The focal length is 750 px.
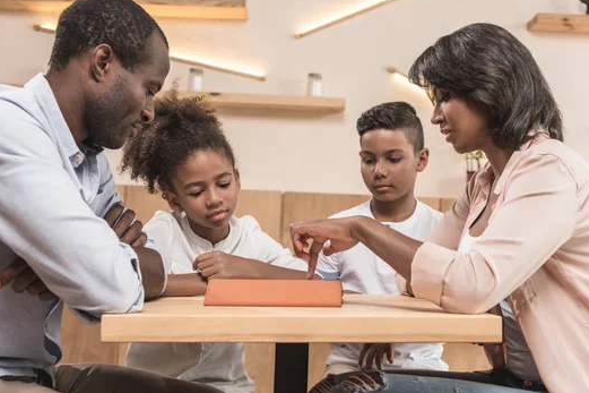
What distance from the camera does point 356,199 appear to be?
151 inches

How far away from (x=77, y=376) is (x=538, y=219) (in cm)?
105

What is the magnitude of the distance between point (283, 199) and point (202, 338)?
8.97 ft

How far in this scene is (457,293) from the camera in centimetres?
133

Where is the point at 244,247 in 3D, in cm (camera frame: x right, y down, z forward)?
(-15, 15, 221)

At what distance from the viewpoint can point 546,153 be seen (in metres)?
1.45

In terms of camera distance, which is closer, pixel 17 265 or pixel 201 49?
pixel 17 265

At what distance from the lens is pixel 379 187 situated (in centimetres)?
263

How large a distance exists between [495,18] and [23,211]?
146 inches

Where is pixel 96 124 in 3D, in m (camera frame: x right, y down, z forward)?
(-0.40, -0.14, 1.50)

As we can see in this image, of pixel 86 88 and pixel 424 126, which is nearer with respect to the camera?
pixel 86 88

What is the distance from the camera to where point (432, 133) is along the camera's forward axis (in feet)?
14.2

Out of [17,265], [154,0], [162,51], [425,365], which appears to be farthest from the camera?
[154,0]

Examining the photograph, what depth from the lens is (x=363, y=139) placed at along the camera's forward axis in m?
2.75

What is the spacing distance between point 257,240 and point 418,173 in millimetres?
2169

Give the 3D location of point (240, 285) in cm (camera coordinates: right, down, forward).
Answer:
(-10, 17, 141)

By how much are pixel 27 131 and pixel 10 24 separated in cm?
347

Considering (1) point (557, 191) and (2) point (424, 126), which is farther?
(2) point (424, 126)

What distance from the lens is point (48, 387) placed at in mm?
1358

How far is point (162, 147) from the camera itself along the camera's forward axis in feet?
7.39

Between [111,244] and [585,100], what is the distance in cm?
369

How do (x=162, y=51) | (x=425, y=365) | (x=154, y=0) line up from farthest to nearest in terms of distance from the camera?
(x=154, y=0) > (x=425, y=365) > (x=162, y=51)

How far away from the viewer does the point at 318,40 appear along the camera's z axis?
4380 mm
